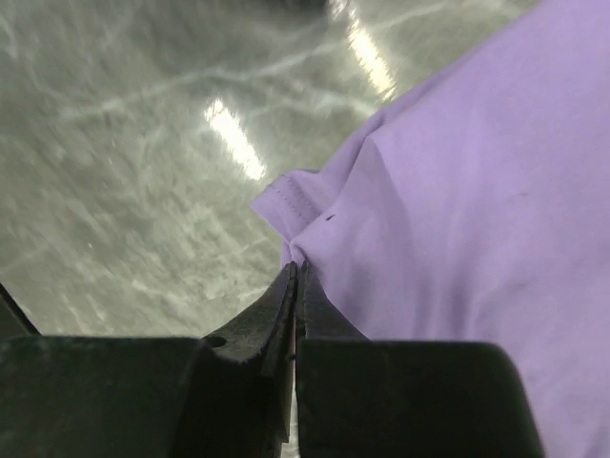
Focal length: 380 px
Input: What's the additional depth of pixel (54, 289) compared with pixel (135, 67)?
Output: about 4.4 cm
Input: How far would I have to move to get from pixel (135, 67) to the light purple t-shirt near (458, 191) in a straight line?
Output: about 19.4 cm
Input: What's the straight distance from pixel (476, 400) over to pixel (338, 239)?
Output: about 13.1 cm
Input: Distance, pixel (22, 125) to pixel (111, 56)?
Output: about 7.7 cm
